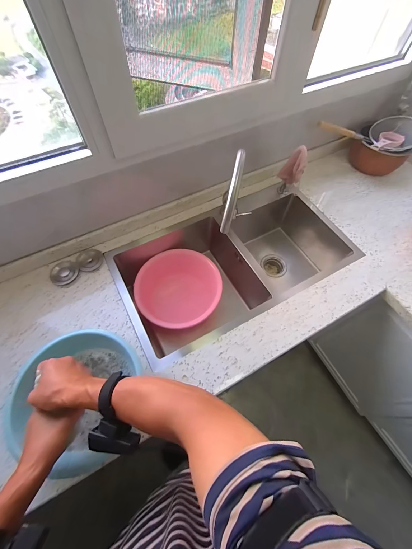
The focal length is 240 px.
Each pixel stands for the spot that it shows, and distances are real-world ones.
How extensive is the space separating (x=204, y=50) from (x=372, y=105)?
828 millimetres

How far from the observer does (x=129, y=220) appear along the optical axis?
0.83 metres

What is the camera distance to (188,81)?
23.91 inches

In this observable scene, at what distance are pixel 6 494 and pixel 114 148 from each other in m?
0.69

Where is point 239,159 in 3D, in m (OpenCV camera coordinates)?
(0.073, -0.249, 0.525)

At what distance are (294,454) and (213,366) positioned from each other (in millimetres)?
416

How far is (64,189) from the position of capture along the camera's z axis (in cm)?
69.7

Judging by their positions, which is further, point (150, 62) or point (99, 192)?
point (99, 192)

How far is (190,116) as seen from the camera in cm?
69.0

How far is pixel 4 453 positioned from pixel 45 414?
0.28 metres

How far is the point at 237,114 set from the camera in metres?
0.74

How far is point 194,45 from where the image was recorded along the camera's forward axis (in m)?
0.55

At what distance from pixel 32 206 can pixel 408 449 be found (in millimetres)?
1713

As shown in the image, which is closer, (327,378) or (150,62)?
(150,62)

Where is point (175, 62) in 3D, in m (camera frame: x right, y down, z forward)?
(-0.071, -0.490, 0.560)

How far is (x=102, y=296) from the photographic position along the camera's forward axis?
0.73 m

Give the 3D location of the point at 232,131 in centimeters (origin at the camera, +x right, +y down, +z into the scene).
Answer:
(8.6, -45.9, 78.0)

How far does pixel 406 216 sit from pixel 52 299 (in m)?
1.26

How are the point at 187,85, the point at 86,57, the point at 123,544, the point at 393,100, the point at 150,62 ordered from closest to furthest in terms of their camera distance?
the point at 123,544, the point at 86,57, the point at 150,62, the point at 187,85, the point at 393,100

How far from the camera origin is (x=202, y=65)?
596mm

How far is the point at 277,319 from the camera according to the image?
709 millimetres

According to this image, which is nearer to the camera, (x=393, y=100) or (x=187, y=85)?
(x=187, y=85)

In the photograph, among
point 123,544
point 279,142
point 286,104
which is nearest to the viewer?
point 123,544
